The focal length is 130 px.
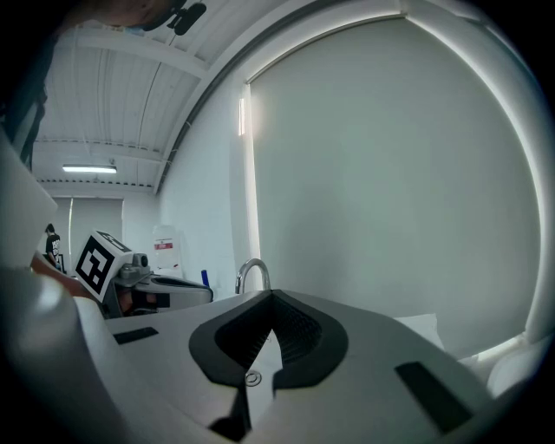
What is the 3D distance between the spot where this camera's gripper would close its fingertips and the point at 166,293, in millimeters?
127

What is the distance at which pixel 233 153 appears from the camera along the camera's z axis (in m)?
0.677

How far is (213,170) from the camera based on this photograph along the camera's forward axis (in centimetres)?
78.8

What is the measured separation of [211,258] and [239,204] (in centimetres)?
40.1

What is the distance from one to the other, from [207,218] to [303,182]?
63.3 cm

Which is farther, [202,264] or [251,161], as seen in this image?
[202,264]

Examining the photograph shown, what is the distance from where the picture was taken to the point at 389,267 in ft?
1.165

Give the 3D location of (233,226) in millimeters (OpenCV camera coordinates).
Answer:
(-213, 16, 631)

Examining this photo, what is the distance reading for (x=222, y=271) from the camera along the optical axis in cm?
66.8

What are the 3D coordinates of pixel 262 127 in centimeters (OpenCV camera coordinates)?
(-9.0, -60.7, 71.3)

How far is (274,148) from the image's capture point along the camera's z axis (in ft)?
2.144

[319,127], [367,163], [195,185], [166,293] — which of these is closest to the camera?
[166,293]

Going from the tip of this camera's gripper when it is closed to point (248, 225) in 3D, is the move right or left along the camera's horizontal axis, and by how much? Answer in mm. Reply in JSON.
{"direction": "left", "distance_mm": 143}

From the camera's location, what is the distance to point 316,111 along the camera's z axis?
509 mm

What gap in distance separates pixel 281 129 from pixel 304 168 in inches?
11.75

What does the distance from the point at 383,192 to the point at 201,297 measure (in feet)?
1.844

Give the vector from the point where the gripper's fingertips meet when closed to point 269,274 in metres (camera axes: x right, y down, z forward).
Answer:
(-0.032, 0.212, 0.550)

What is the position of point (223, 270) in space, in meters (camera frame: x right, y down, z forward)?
(-0.290, 0.253, 0.663)

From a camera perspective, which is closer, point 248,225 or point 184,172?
point 248,225

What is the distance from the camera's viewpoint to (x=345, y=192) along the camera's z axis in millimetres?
454

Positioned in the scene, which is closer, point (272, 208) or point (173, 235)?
point (272, 208)

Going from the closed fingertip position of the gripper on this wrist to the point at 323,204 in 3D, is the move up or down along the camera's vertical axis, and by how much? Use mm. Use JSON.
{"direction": "up", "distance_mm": 131}

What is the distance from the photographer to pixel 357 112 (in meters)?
0.403

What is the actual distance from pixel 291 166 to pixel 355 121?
1.123 feet

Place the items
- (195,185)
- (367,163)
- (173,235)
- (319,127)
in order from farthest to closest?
(173,235) > (195,185) > (319,127) > (367,163)

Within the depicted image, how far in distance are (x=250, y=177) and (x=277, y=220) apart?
31.6 cm

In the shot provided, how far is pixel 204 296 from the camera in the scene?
15.0 centimetres
